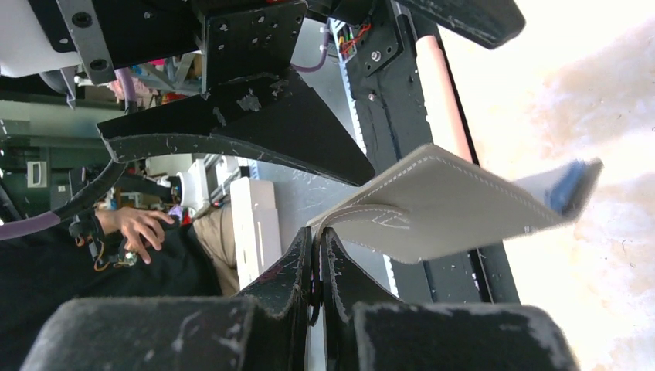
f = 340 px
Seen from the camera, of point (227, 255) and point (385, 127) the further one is point (227, 255).
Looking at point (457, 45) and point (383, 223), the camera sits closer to point (383, 223).
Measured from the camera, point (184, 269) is 0.970 meters away.
